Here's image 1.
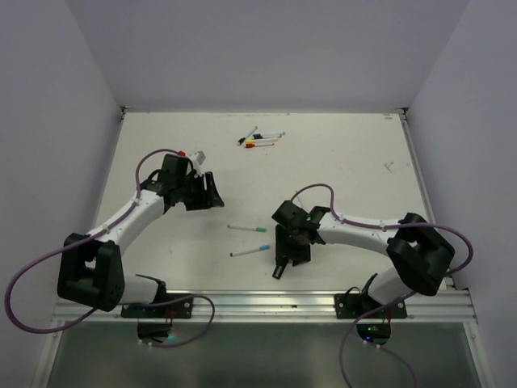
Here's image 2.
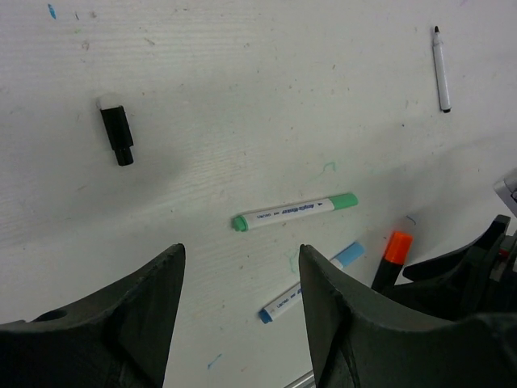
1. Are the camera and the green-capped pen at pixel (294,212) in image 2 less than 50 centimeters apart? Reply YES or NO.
YES
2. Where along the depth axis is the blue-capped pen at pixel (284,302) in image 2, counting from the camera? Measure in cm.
approximately 28.8 centimeters
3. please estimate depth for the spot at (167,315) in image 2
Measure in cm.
approximately 11.7 centimeters
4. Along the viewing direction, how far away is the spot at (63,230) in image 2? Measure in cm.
approximately 18.6 centimeters
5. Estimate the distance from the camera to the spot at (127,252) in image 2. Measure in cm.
approximately 20.8 centimeters
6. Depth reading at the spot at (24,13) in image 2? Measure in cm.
approximately 15.2 centimeters
